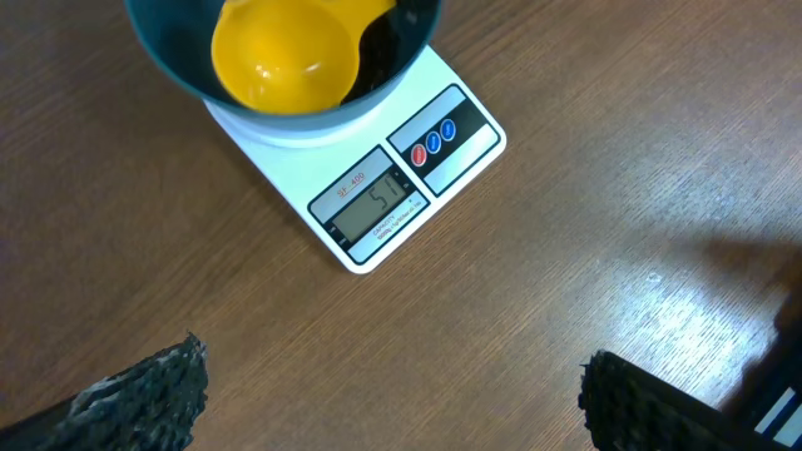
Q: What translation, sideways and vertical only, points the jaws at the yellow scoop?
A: 5.1 cm to the left / 6.7 cm up
